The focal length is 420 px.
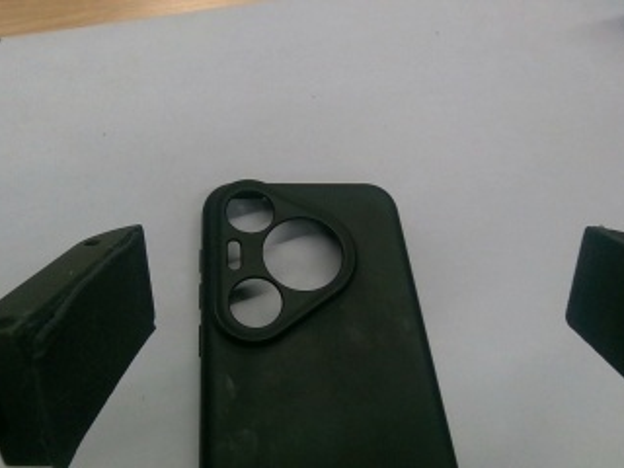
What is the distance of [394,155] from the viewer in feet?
0.648

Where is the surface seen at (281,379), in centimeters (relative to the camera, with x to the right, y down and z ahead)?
(-0.9, 4.6, 13.2)

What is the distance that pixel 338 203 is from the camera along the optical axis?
6.57 inches

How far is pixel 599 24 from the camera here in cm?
28.1

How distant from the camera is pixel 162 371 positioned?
0.137 meters

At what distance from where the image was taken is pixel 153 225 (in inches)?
6.38

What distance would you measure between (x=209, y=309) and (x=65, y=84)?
13.0 centimetres

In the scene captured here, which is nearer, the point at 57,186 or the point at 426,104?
the point at 57,186

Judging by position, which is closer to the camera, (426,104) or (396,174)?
(396,174)

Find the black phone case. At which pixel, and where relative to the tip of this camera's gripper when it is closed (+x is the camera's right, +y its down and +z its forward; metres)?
(320, 342), offset (-0.008, 0.029, 0.027)

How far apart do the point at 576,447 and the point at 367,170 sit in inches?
5.14

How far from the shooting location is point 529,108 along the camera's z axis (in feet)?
0.750

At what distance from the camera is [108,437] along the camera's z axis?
126 millimetres

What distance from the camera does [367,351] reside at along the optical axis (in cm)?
14.0

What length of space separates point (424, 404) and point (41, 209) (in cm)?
15.4

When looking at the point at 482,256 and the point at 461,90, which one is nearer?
the point at 482,256

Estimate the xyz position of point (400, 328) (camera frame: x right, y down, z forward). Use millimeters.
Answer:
(31, 33, 146)

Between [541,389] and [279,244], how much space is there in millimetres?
110
